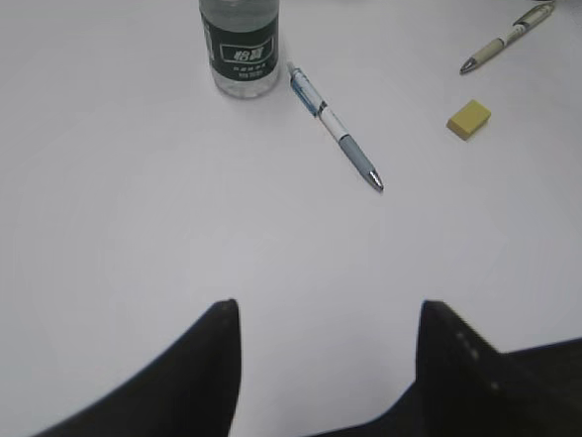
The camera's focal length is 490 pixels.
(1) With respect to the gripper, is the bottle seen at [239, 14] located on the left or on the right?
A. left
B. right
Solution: A. left
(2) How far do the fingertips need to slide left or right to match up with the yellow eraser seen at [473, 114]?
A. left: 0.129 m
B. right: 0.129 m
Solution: B. right: 0.129 m
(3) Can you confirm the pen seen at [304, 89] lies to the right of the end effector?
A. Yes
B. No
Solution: B. No
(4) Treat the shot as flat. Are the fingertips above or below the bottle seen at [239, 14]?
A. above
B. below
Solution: B. below
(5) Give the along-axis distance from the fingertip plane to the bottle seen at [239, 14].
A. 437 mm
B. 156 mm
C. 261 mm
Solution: C. 261 mm
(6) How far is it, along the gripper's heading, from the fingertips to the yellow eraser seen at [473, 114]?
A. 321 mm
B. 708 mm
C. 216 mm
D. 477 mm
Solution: A. 321 mm
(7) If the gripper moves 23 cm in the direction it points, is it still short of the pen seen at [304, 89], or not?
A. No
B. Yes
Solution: B. Yes
